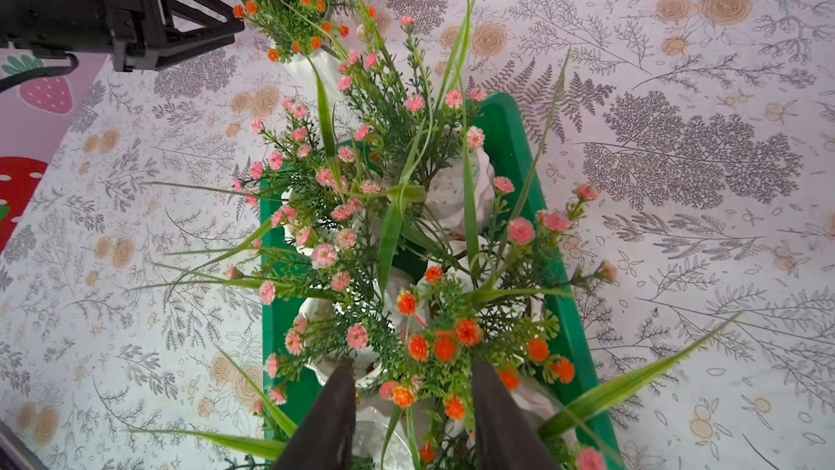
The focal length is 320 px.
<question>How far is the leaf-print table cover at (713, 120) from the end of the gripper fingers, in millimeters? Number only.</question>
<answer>342</answer>
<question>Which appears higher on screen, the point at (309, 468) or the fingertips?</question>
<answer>the fingertips</answer>
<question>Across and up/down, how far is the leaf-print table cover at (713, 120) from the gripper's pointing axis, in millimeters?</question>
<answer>right 263, up 26</answer>
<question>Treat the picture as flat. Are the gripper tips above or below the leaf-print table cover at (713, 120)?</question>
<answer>below</answer>
